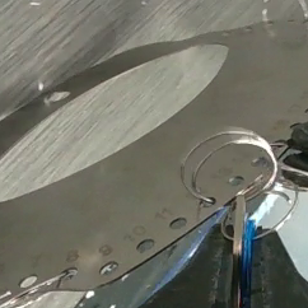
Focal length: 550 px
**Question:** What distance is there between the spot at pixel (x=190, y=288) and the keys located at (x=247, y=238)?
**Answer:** ~0.031 m

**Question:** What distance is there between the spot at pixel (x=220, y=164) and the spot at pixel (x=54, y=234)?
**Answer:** ~0.049 m

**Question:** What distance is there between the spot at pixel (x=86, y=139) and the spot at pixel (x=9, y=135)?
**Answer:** ~0.045 m

